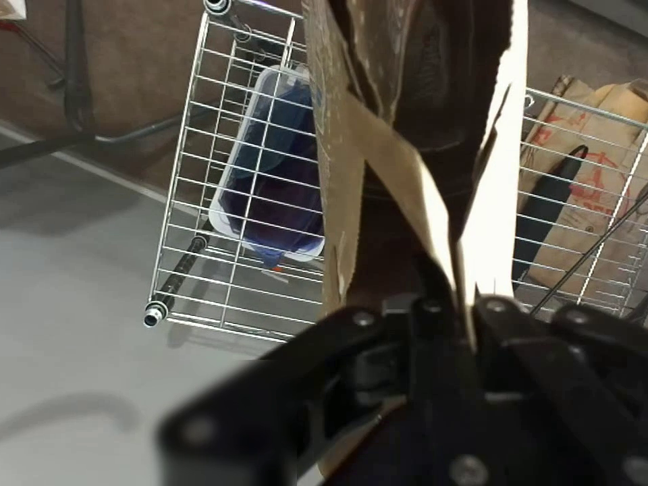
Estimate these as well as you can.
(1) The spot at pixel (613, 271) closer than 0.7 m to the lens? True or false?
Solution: False.
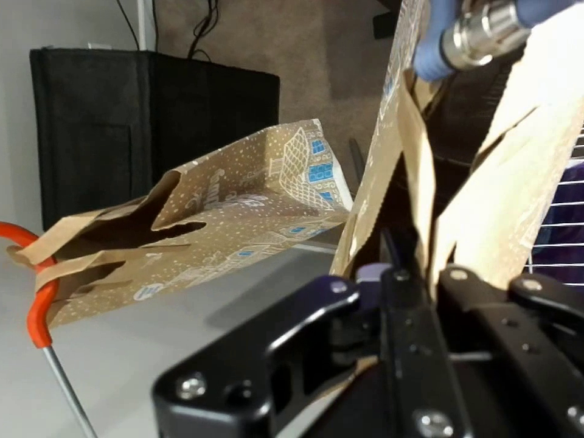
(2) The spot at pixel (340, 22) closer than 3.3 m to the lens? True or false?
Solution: True.
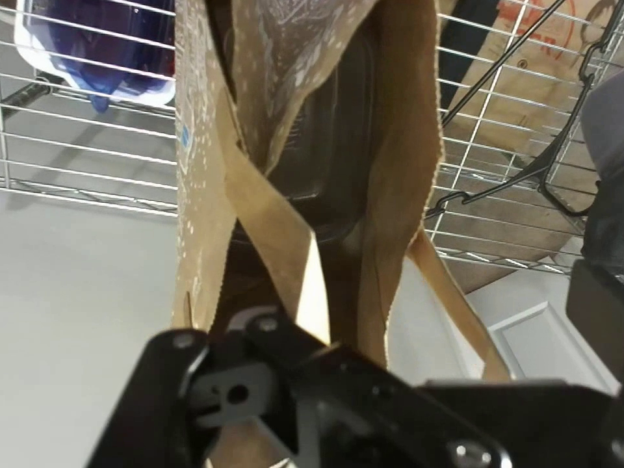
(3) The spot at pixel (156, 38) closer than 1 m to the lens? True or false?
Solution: True.
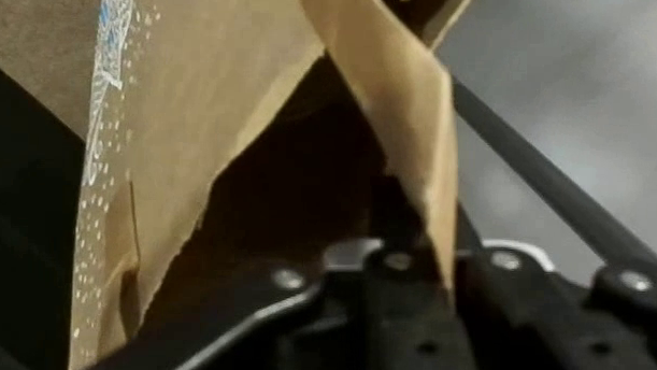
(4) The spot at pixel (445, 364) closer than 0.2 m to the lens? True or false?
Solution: True.
